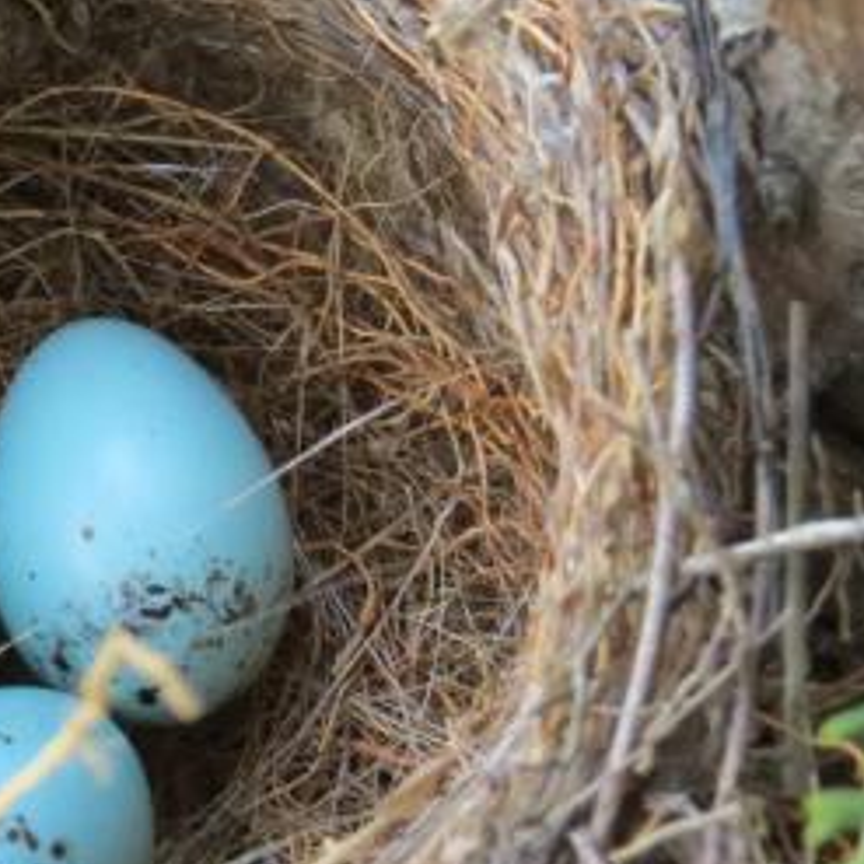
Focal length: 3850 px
Camera-to-egg at pixel (134, 515) range?
26.9 cm
